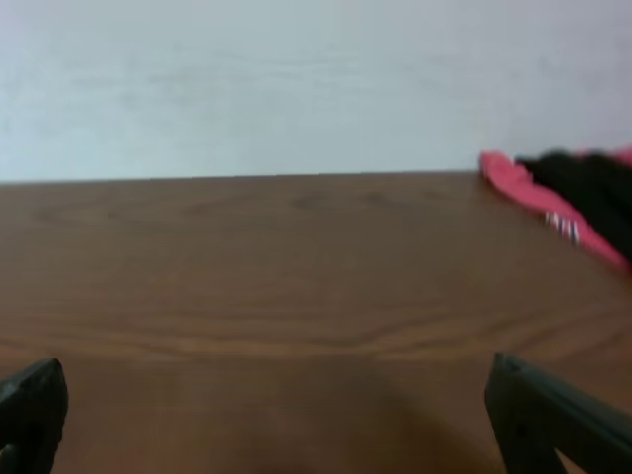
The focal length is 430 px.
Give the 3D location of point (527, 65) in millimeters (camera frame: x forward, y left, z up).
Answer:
(540, -253, 208)

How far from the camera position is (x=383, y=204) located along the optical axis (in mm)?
533

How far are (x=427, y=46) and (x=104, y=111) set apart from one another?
0.421 metres

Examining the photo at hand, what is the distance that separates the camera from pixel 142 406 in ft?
0.922

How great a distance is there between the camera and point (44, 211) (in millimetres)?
518

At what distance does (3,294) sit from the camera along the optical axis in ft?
1.240

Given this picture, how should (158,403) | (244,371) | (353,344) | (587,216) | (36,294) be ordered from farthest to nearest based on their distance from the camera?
(587,216), (36,294), (353,344), (244,371), (158,403)

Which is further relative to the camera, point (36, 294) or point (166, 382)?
point (36, 294)

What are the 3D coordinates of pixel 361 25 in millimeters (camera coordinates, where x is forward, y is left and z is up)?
(509, -52, 250)

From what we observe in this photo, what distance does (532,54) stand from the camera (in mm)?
534

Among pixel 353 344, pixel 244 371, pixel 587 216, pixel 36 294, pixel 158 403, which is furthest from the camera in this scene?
pixel 587 216

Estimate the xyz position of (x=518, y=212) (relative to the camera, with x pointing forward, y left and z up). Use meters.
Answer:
(0.516, -0.231, 0.028)

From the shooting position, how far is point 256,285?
39.8 centimetres

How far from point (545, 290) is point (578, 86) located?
12.07 inches

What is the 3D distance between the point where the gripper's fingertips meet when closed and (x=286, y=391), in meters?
0.215

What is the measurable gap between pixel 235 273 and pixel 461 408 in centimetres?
22.7

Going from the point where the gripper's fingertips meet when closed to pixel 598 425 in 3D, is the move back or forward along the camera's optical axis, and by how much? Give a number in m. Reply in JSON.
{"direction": "back", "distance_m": 0.025}

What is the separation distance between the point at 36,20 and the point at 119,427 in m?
0.497

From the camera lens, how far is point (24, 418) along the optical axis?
0.078m

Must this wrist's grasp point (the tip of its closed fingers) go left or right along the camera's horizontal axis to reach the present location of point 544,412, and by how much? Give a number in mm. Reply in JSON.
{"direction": "right", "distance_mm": 49}

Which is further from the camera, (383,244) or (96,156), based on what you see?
(96,156)

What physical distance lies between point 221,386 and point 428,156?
428 millimetres

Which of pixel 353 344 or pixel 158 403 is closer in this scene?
pixel 158 403

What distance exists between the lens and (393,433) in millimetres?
273

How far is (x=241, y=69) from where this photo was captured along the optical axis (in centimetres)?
52.8

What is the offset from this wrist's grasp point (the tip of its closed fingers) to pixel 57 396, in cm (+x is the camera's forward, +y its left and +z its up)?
(-0.5, 4.8, -0.1)

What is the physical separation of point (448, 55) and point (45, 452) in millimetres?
561
